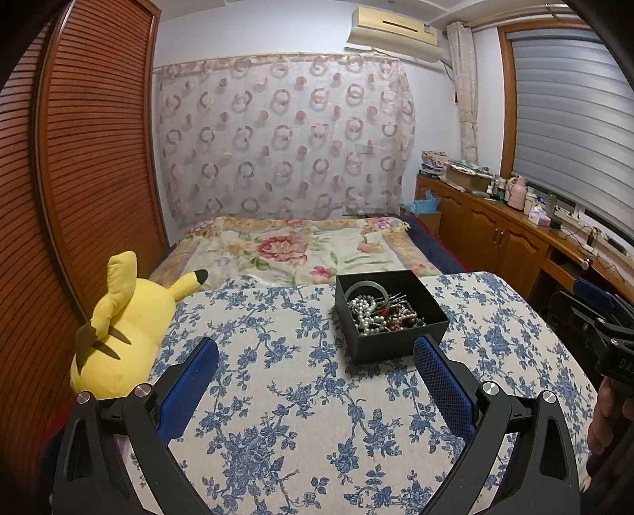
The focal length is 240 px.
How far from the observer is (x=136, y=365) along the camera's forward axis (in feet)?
1.281

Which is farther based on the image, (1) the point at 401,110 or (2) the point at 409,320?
(1) the point at 401,110

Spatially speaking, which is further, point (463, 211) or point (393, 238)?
point (463, 211)

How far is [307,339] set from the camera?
0.331 m

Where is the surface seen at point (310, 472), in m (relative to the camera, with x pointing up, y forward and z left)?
(-0.195, 0.175, 0.006)

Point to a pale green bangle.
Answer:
[367,283]

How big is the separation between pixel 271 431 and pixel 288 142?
2.088m

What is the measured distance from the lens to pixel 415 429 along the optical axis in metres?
0.209

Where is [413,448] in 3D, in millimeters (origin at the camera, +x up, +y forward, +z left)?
(-187, 189, -102)

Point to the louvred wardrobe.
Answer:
[60,198]

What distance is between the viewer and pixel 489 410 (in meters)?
0.050

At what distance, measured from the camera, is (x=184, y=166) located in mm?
1801

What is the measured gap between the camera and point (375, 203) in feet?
7.308

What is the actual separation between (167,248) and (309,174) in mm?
1354

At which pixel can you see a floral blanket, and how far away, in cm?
(301, 250), 119.2 cm

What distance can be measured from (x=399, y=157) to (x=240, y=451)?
7.746ft

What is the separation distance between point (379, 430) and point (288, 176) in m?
2.084

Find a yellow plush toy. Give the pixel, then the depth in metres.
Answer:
(123,329), 0.428 metres

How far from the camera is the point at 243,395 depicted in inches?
9.82

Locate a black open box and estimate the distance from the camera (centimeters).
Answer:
(396, 344), 27.8 centimeters

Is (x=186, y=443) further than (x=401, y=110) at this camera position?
No

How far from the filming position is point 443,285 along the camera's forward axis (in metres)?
0.438

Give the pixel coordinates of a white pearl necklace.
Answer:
(367, 313)
